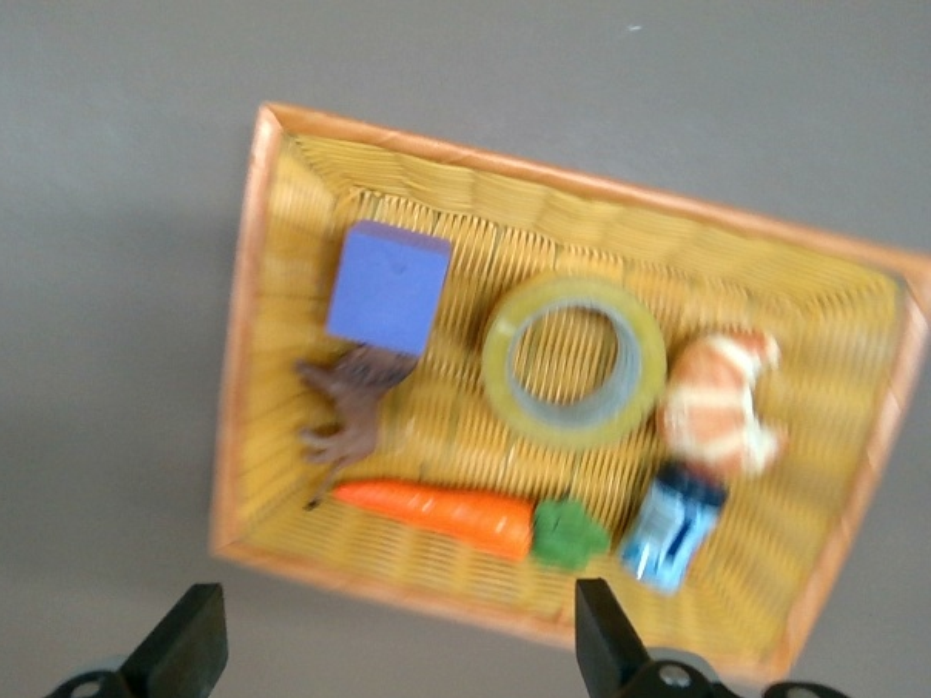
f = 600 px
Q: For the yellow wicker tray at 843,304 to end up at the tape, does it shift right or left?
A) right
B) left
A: B
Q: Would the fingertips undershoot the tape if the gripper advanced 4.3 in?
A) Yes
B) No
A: A
